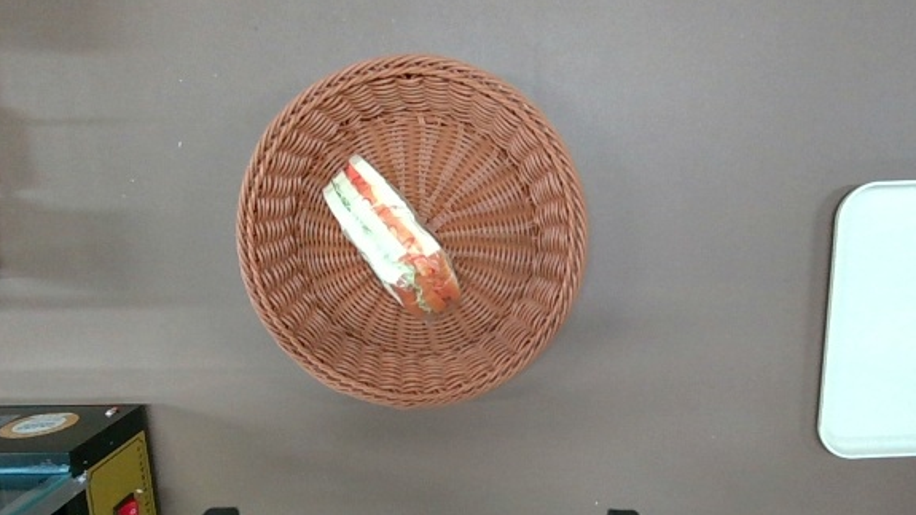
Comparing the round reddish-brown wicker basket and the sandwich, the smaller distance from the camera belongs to the sandwich.
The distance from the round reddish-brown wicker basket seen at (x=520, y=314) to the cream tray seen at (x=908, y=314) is 36.9 cm.
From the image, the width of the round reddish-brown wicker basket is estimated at 29.1 cm.
